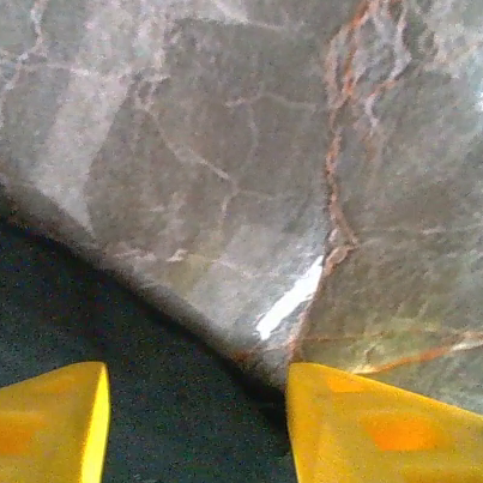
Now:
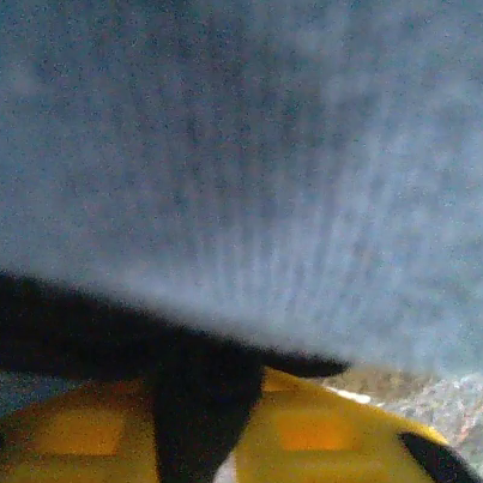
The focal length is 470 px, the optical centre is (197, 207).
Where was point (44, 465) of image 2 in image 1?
on the gripper
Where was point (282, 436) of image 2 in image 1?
on the gripper
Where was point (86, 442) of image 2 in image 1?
on the gripper
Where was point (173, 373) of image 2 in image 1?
moved
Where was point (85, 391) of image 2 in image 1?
on the gripper
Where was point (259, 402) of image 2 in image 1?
on the gripper
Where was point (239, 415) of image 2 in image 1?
on the gripper
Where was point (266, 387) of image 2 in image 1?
on the gripper
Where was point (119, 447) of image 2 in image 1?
on the gripper
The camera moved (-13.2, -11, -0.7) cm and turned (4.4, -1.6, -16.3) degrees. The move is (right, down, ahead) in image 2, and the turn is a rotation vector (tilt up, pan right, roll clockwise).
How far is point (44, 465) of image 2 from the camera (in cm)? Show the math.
In image 1: it moves with the camera, so can't triangulate
Depth by eye ≈ 5.8 cm
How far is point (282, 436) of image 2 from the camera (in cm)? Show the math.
In image 1: it moves with the camera, so can't triangulate
Depth by eye ≈ 6.7 cm
